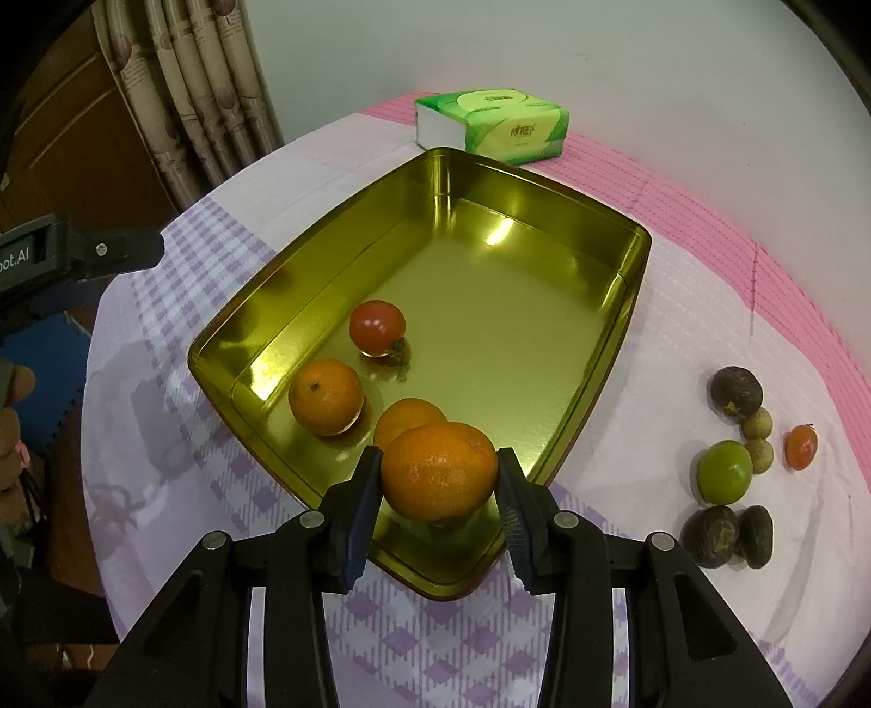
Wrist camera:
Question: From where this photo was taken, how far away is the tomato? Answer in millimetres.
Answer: Roughly 170mm.

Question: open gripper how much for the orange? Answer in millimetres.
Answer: Roughly 37mm.

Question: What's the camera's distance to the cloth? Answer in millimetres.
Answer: Roughly 179mm.

